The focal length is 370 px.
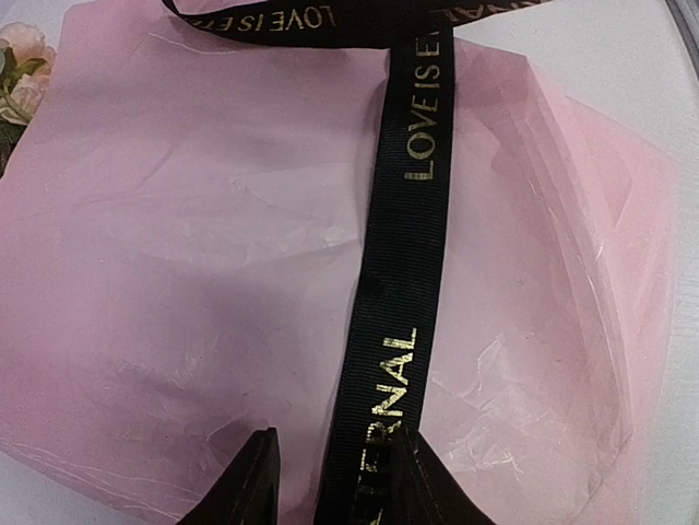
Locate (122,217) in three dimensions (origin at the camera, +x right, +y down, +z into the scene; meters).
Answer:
(-0.082, -0.014, 0.123)

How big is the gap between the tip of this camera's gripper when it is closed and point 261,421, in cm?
2.6

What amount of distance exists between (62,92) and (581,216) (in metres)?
0.251

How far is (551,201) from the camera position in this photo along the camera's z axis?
0.107 metres

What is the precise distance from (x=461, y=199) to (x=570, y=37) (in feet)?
0.446

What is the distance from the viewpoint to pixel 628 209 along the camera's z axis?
121mm

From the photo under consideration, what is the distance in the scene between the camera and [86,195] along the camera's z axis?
0.126 meters

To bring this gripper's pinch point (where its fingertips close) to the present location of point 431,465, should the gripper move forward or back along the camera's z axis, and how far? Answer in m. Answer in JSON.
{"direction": "back", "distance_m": 0.022}

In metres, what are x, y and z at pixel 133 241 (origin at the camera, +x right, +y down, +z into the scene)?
(-0.074, -0.005, 0.120)

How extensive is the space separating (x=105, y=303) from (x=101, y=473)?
6.7 centimetres

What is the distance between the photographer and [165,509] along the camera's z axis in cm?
10.0

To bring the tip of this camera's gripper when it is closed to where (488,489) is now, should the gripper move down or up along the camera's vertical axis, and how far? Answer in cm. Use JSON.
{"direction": "down", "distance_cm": 1.9}

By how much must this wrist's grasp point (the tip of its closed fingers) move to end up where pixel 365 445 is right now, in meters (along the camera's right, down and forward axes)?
(0.007, 0.003, 0.004)

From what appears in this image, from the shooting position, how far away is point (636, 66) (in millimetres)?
142

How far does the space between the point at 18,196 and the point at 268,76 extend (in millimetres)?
126

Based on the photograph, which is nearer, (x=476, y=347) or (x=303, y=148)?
(x=476, y=347)

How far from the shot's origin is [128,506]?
10.3 centimetres

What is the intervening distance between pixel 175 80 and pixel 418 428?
6.55 inches

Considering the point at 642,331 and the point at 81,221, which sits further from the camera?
the point at 81,221

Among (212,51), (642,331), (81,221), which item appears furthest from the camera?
(212,51)

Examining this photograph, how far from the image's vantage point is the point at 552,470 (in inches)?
3.51

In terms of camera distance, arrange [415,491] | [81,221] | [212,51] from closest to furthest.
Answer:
[415,491] → [81,221] → [212,51]

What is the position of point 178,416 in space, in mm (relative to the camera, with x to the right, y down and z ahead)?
(-51, 51, 103)

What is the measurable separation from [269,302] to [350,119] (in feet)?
0.230

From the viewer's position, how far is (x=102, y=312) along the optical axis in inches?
4.42

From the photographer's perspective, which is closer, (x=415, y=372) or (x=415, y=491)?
(x=415, y=491)

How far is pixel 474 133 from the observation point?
0.386 feet
